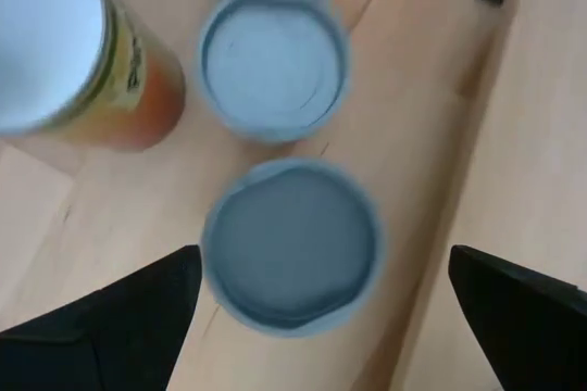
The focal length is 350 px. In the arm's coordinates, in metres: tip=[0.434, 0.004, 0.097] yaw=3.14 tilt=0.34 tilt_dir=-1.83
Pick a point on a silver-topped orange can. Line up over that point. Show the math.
Silver-topped orange can: pixel (72, 76)
Spot straight below the gripper: (320, 245)
Gap right in the image ≈ -0.077 m
Gap up in the image ≈ 0.055 m
Image right, in the arm's axes = (cos(yaw), sin(yaw)) = (cos(3.14), sin(3.14)) = (-1.000, 0.002)
Image up, in the arm's axes = (-sin(yaw), cos(yaw)) = (-0.002, -1.000)
Move = gap right * image right + gap up * image up = -0.077 * (-1.000, 0.002) + 0.055 * (-0.002, -1.000) = (0.077, -0.055) m
New position = tip + move = (0.434, 0.004) + (0.077, -0.055) = (0.511, -0.051) m
Length of the move = sqrt(0.077^2 + (-0.055)^2) = 0.095 m
Already lined up (within 0.02 m)? 0.095 >= 0.02, so no
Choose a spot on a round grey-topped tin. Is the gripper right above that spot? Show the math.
Round grey-topped tin: pixel (274, 55)
Spot straight below the gripper: (320, 245)
Gap right in the image ≈ -0.016 m
Gap up in the image ≈ 0.078 m
Image right, in the arm's axes = (cos(yaw), sin(yaw)) = (cos(3.14), sin(3.14)) = (-1.000, 0.002)
Image up, in the arm's axes = (-sin(yaw), cos(yaw)) = (-0.002, -1.000)
Move = gap right * image right + gap up * image up = -0.016 * (-1.000, 0.002) + 0.078 * (-0.002, -1.000) = (0.016, -0.078) m
New position = tip + move = (0.434, 0.004) + (0.016, -0.078) = (0.450, -0.074) m
Length of the move = sqrt(0.016^2 + (-0.078)^2) = 0.080 m
Lined up (within 0.02 m)? 0.080 >= 0.02, so no
